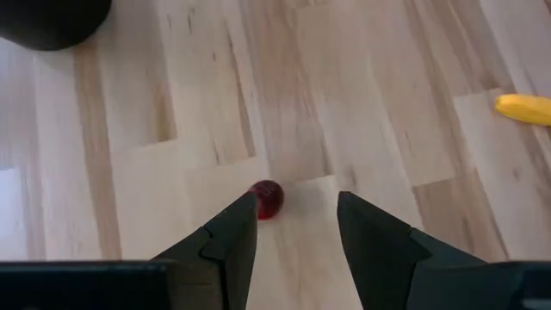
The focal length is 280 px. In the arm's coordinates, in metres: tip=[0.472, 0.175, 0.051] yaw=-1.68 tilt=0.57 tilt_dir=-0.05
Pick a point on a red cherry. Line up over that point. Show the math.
Red cherry: pixel (267, 189)
Going straight down, the gripper lands at: (298, 211)
Error right in the picture ≈ -0.017 m
Error up in the picture ≈ 0.012 m
Picture right, in the arm's axes = (cos(yaw), sin(yaw)) = (cos(-1.68), sin(-1.68)) = (-0.109, -0.994)
Picture up, in the arm's axes = (-sin(yaw), cos(yaw)) = (0.994, -0.109)
Move = error right * picture right + error up * picture up = -0.017 * (-0.109, -0.994) + 0.012 * (0.994, -0.109) = (0.014, 0.016) m
Target = tip + move = (0.472, 0.175) + (0.014, 0.016) = (0.486, 0.191) m
Length of the move = sqrt(0.014^2 + 0.016^2) = 0.021 m
Lined up to begin with (within 0.02 m)? 0.021 >= 0.02, so no
